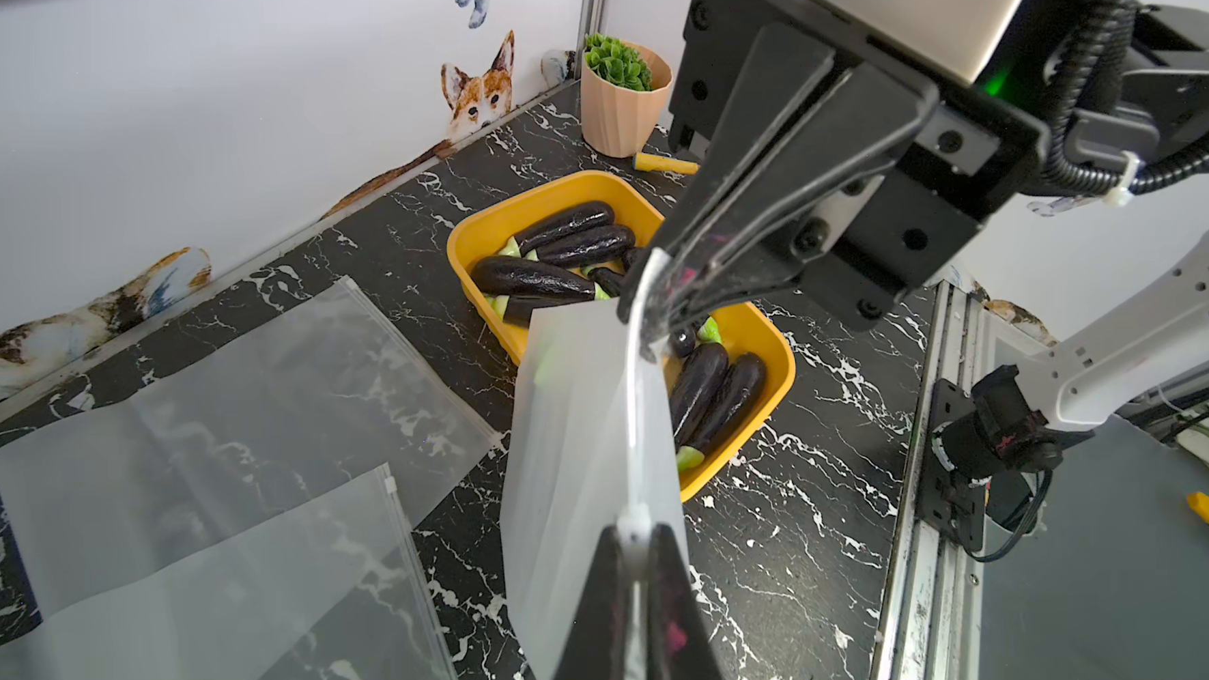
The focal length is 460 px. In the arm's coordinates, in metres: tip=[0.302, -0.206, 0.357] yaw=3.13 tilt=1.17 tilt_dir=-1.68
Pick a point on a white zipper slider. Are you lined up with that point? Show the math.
White zipper slider: at (635, 526)
Where the gripper would land if lowered straight down: (537, 653)
Gap right in the picture ≈ -0.004 m
Gap up in the picture ≈ 0.000 m
Picture right, in the arm's axes = (cos(yaw), sin(yaw)) = (cos(3.13), sin(3.13)) = (-1.000, 0.012)
Picture up, in the arm's axes = (-sin(yaw), cos(yaw)) = (-0.012, -1.000)
Move = gap right · picture right + gap up · picture up = -0.004 · (-1.000, 0.012) + 0.000 · (-0.012, -1.000) = (0.004, 0.000) m
Target = tip + move = (0.302, -0.206) + (0.004, 0.000) = (0.306, -0.206) m
Length of the move = √(0.004² + 0.000²) = 0.004 m
Lined up (within 0.02 m)? 0.004 < 0.02, so yes
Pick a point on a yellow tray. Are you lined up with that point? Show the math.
Yellow tray: at (777, 381)
Where the gripper would land if lowered straight down: (537, 653)
Gap right in the picture ≈ 0.221 m
Gap up in the picture ≈ 0.221 m
Picture right, in the arm's axes = (cos(yaw), sin(yaw)) = (cos(3.13), sin(3.13)) = (-1.000, 0.012)
Picture up, in the arm's axes = (-sin(yaw), cos(yaw)) = (-0.012, -1.000)
Move = gap right · picture right + gap up · picture up = 0.221 · (-1.000, 0.012) + 0.221 · (-0.012, -1.000) = (-0.224, -0.218) m
Target = tip + move = (0.302, -0.206) + (-0.224, -0.218) = (0.078, -0.424) m
Length of the move = √((-0.224)² + (-0.218)²) = 0.313 m
Lined up (within 0.02 m)? 0.313 ≥ 0.02, so no
